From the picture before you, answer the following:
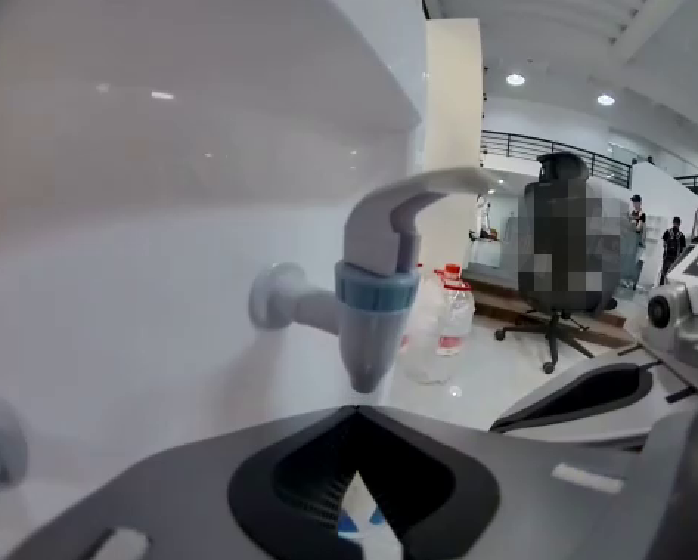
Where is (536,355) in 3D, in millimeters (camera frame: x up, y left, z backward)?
(-447, -1161, -1076)

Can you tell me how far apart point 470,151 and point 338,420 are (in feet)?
3.931

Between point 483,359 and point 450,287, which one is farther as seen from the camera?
point 483,359

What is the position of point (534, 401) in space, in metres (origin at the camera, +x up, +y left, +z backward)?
(-0.067, -0.106, -0.092)

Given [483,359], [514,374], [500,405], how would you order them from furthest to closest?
[483,359] > [514,374] > [500,405]

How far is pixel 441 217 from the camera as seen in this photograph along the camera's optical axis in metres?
1.043

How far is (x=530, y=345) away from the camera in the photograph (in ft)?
3.895

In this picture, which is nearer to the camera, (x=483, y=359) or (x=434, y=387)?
(x=434, y=387)

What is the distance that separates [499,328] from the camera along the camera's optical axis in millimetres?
1404

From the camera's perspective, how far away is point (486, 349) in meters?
1.167

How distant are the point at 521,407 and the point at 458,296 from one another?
0.774 m

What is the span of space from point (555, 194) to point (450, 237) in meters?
0.604

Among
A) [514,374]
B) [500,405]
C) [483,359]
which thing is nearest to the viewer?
[500,405]

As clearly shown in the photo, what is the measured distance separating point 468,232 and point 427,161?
40.6 cm

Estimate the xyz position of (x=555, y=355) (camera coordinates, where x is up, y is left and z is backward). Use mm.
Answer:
(-405, -1172, -935)

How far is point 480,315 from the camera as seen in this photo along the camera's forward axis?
1.642 m

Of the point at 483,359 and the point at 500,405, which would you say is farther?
the point at 483,359

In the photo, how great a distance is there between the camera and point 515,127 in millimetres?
4957

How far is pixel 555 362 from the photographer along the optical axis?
2.968ft

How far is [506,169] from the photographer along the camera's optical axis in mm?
5511

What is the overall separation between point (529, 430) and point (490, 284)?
6.917 feet

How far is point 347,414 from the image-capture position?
0.094m

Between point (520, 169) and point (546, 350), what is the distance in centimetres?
685.5
